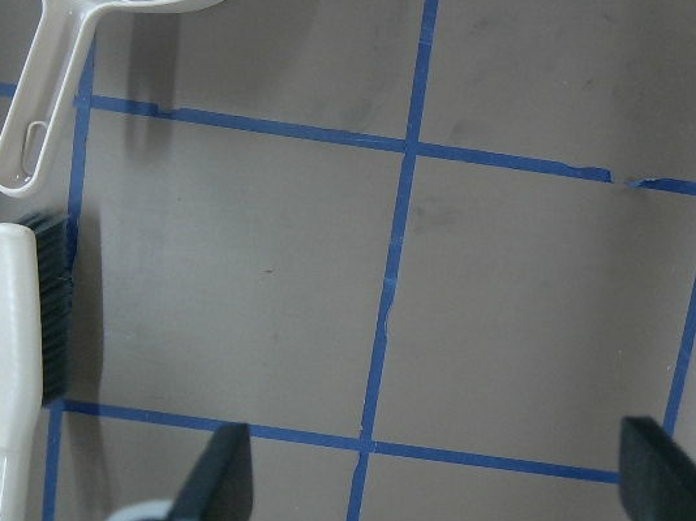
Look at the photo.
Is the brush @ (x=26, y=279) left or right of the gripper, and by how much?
25.6 centimetres left
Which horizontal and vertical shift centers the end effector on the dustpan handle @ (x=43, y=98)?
24.4 centimetres left / 11.4 centimetres up
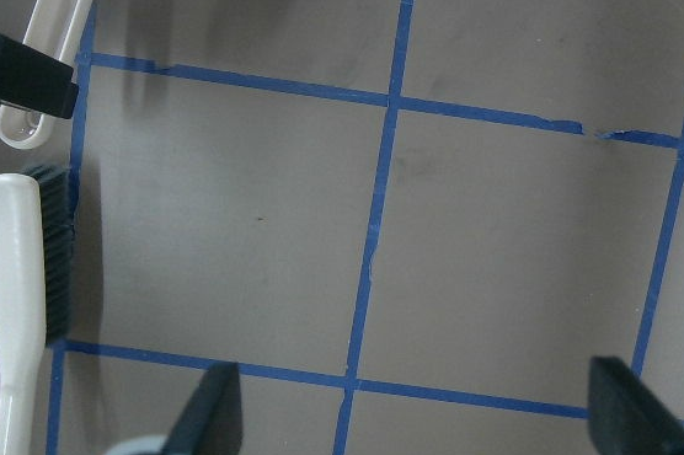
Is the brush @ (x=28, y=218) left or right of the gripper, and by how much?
25.6 centimetres left
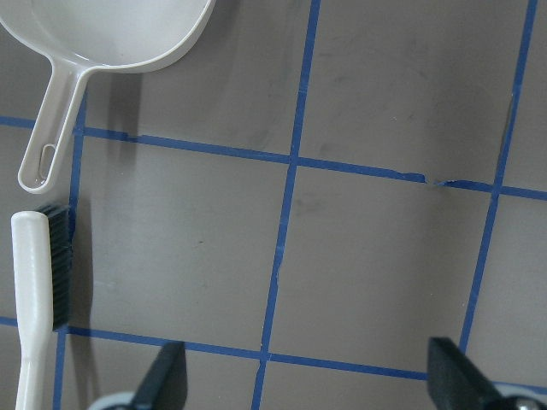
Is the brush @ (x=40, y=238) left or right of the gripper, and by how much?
25.5 centimetres left
